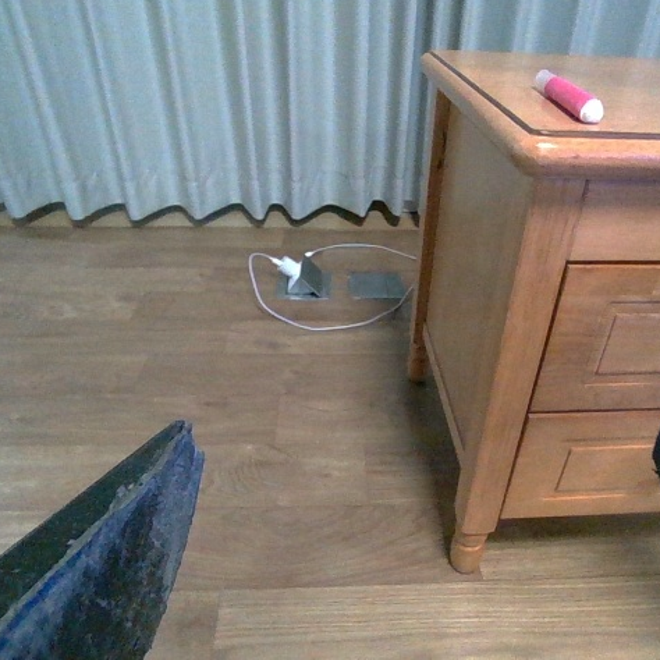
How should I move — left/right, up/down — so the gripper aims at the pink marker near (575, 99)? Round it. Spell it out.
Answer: Right by fourteen centimetres / up by two centimetres
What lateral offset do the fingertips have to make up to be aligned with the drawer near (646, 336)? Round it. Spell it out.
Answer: Right by twenty-two centimetres
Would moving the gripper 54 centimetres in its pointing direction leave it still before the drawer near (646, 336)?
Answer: No
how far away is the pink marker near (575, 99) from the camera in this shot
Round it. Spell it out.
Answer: Thirty-nine centimetres
